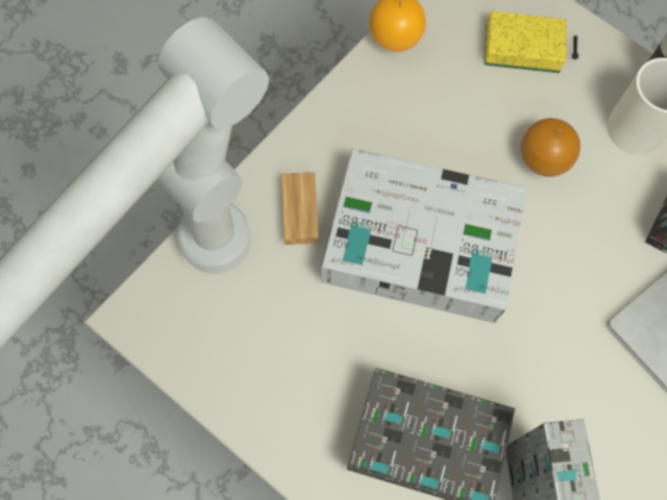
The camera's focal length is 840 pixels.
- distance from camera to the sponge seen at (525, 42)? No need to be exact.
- about 108 centimetres
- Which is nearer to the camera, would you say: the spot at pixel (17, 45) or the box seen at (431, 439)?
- the box seen at (431, 439)
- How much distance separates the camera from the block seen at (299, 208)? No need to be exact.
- about 100 centimetres
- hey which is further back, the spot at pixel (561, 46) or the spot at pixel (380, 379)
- the spot at pixel (561, 46)
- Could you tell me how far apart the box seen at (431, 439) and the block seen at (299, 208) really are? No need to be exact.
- about 31 centimetres
